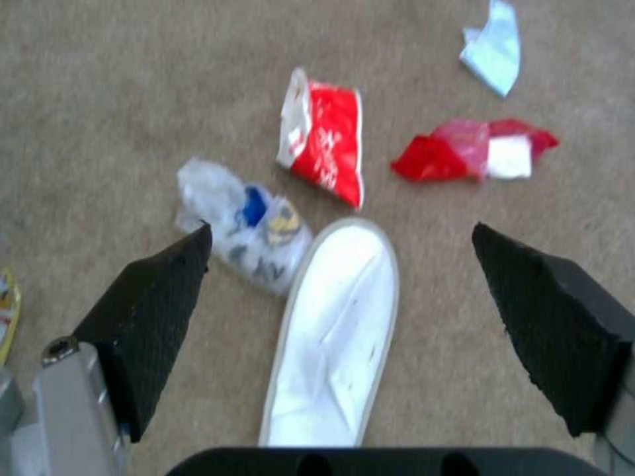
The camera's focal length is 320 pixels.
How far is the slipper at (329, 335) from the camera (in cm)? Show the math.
Real span ≈ 11.0 cm
Endpoints: (281, 325), (388, 349)
Apparent span = √((388 - 281)² + (349 - 325)²) = 110 px
Depth = focal length · real span / apparent span = 320 · 11.0 / 110 = 32.0 cm
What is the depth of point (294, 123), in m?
0.38
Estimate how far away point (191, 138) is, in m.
0.42
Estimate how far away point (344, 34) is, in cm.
52.0
